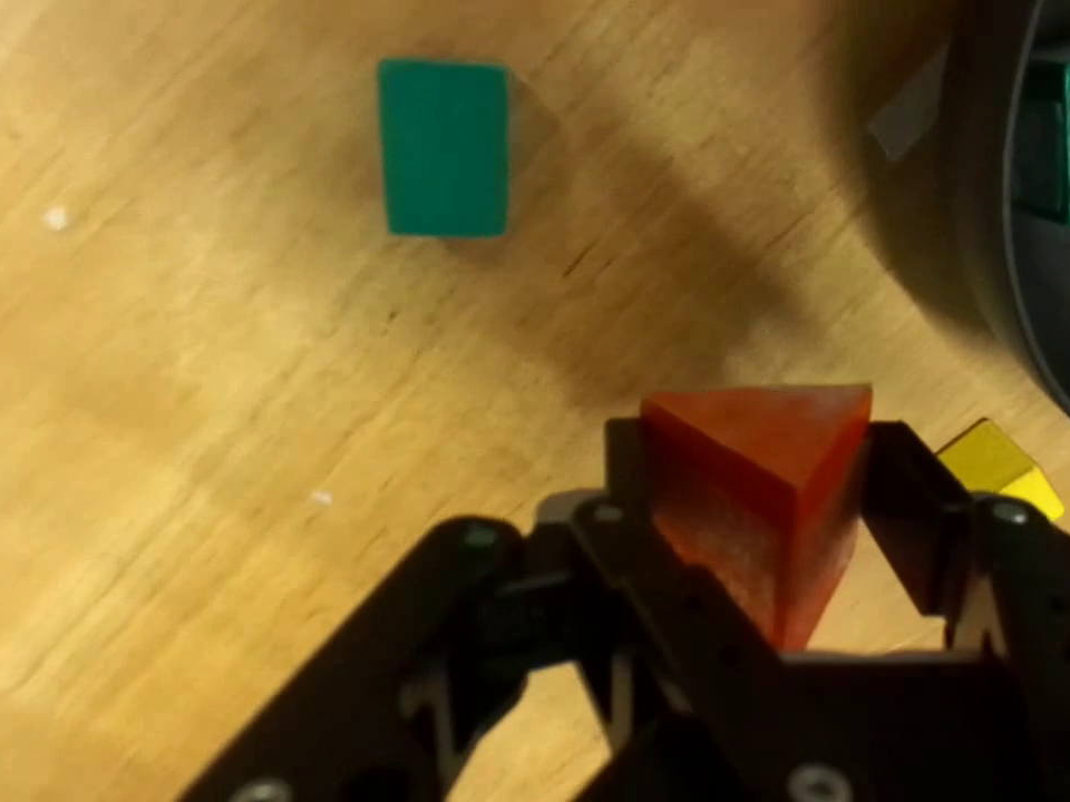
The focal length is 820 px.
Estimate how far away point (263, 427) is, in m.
0.21
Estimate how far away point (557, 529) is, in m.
0.13
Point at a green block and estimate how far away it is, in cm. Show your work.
Pixel: (443, 98)
Edges: (442, 63), (444, 237)
Span in pixels = √((444 - 442)² + (237 - 63)²) = 174 px
Physical span ≈ 3.2 cm
Depth = focal length × physical span / span in pixels = 820 × 3.2 / 174 = 15.1 cm
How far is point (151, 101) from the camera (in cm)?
17.6
